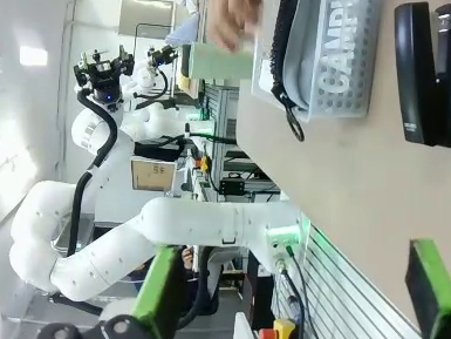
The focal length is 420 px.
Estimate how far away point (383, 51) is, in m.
0.448
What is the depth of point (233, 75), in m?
0.960
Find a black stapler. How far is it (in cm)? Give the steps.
Position in the image: (428, 89)
Edge pixels: (425, 145), (429, 16)
Size in the image = sqrt((429 - 425)^2 + (145 - 16)^2) = 129 px
True size: about 10.2 cm
Distance from the camera = focal length * true size / size in the image = 420 * 10.2 / 129 = 33.2 cm
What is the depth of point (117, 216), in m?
4.707
